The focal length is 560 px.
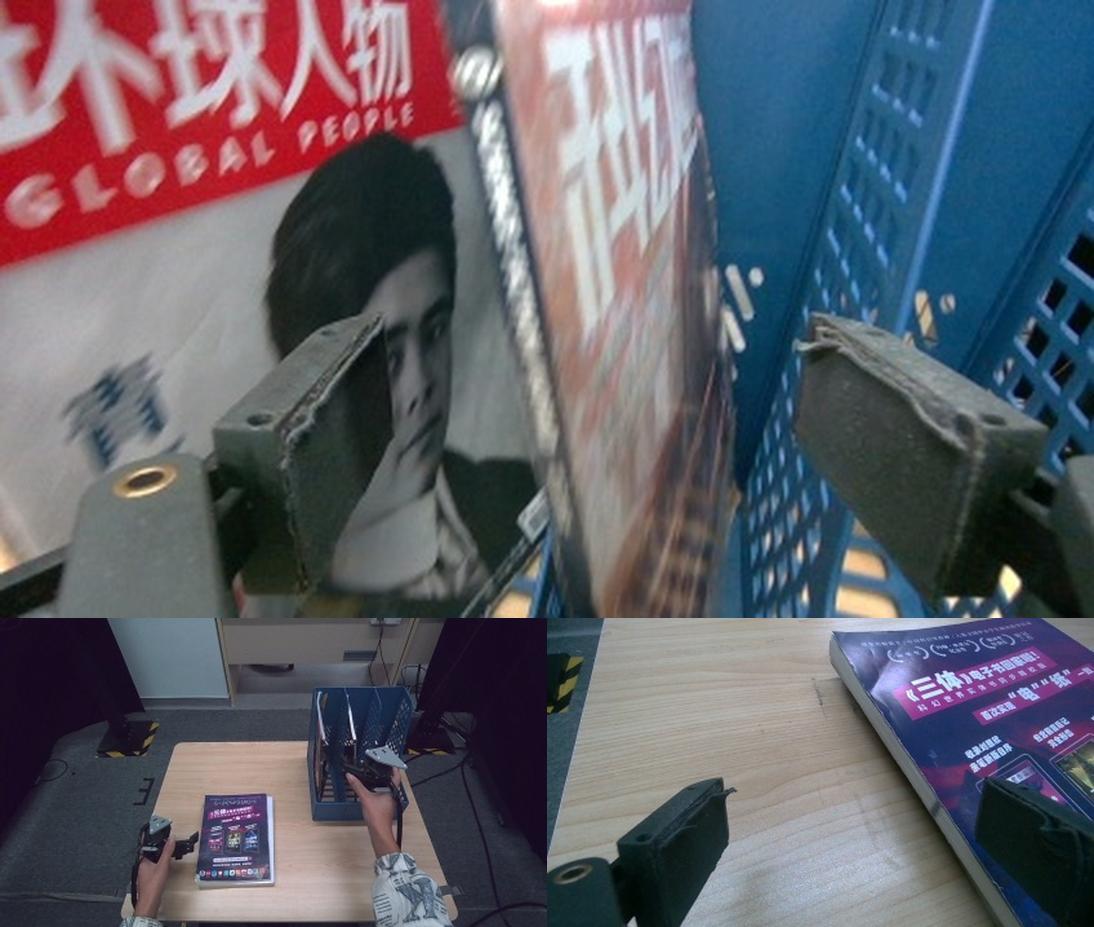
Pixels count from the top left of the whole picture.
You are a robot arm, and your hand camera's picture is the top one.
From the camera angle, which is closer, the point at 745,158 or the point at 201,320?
the point at 201,320

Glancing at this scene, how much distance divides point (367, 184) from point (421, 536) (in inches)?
5.79

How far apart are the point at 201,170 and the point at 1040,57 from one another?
0.862 feet

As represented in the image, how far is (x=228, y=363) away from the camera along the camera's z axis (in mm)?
128

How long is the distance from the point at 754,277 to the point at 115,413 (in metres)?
0.240

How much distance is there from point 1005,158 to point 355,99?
0.771ft

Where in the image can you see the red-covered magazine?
[621, 323]

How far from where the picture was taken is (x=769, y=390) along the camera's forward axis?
0.282 metres

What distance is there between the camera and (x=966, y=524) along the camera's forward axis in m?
0.064

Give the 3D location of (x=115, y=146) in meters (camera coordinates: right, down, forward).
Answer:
(-0.076, -0.029, 0.098)

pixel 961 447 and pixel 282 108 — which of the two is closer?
pixel 961 447

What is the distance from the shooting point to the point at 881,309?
151mm

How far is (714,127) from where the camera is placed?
0.766ft

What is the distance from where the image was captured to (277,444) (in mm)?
65

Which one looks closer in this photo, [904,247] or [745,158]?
[904,247]

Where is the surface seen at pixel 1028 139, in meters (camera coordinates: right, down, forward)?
(0.179, -0.063, 0.206)

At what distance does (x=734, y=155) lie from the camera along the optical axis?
237 millimetres

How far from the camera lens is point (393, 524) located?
216 millimetres
